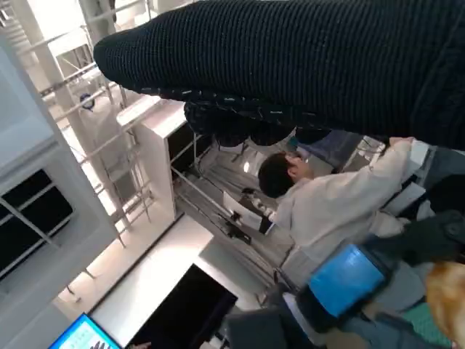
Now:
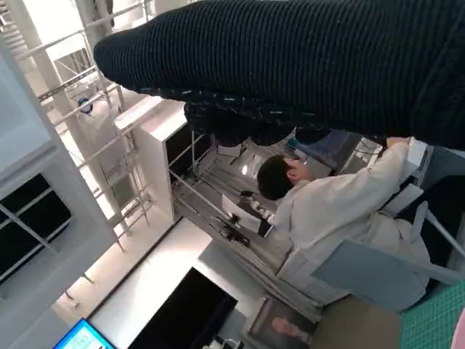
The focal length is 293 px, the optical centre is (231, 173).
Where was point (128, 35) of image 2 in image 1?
on the gripper
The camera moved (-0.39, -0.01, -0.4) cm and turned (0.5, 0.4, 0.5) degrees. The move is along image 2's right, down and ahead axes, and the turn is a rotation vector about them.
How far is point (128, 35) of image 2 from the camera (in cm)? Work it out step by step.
In image 1: it moves with the camera, so can't triangulate
Depth by eye: about 8.5 cm
